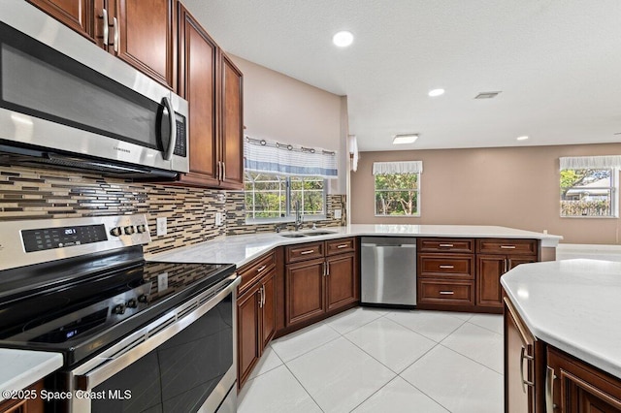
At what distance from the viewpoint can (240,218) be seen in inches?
113

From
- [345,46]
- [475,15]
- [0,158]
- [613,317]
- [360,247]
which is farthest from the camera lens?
[360,247]

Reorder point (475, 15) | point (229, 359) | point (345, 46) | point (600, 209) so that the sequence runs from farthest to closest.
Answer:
point (600, 209), point (345, 46), point (475, 15), point (229, 359)

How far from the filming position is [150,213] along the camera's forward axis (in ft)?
5.81

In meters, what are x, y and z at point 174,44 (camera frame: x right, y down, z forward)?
(-0.74, -0.88, 1.54)

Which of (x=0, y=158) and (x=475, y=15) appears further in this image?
(x=475, y=15)

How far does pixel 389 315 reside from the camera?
9.81 ft

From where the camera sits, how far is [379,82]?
326cm

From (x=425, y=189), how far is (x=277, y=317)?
5.61 m

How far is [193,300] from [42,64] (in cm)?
92

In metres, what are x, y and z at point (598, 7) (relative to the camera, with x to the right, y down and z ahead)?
(2.03, -1.40, 2.01)

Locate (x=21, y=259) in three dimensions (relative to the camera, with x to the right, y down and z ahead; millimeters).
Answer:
(-1029, 189, 1017)

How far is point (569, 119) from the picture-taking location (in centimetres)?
454

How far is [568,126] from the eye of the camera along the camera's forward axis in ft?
16.1

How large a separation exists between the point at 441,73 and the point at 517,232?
193 centimetres

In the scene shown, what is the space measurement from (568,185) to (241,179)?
292 inches

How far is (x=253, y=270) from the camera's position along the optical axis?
1.88 m

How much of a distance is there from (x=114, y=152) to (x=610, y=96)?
531cm

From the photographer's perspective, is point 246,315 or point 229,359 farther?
point 246,315

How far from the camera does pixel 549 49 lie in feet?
8.33

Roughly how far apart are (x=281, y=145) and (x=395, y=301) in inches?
83.1

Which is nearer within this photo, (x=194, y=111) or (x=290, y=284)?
(x=194, y=111)

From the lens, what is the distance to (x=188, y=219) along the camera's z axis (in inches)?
85.4
